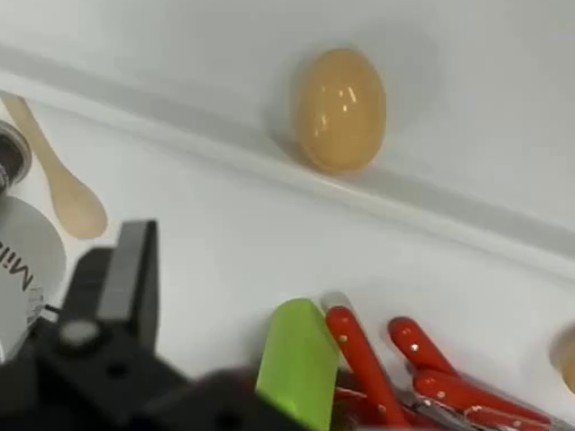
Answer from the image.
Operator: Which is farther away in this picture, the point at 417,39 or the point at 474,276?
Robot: point at 474,276
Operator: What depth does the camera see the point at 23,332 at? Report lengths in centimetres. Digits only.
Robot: 46.5
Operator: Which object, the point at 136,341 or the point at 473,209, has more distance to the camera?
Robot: point at 473,209
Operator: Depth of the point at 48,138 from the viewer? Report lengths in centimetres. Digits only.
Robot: 47.2
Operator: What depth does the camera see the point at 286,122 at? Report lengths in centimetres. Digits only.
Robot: 44.4
